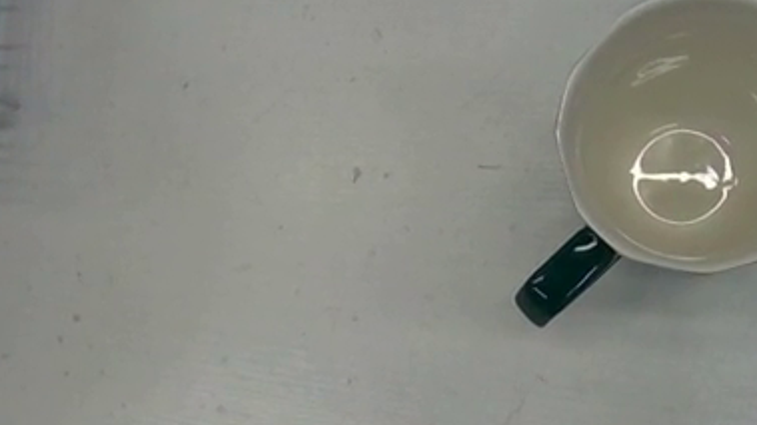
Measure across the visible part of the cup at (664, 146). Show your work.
Physical size: about 7.9 cm
Endpoints: (625, 14), (702, 272)
Size in the image = sqrt((702 - 625)^2 + (272 - 14)^2) = 269 px
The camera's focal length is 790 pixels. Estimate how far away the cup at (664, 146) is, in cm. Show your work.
Distance from the camera = focal length * physical size / size in the image = 790 * 7.9 / 269 = 23.2 cm
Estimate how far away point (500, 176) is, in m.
0.350
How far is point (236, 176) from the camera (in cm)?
37.9
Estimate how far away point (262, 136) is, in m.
0.375
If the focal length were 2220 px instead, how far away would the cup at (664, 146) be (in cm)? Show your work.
Distance from the camera = focal length * physical size / size in the image = 2220 * 7.9 / 269 = 65.2 cm
